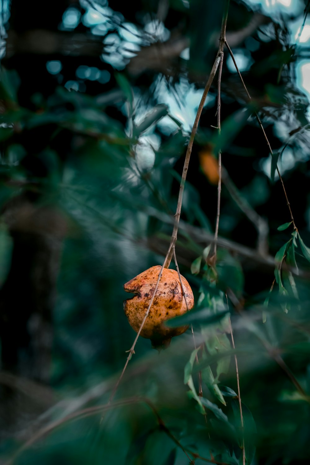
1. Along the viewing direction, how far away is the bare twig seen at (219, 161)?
18.9 in.
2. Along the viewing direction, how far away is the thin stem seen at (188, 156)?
17.6 in.
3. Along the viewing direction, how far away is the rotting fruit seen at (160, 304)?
18.8 in.
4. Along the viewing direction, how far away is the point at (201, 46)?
16.7 in.
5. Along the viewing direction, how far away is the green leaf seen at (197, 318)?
16.8 in.
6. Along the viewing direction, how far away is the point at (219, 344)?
20.1 in.
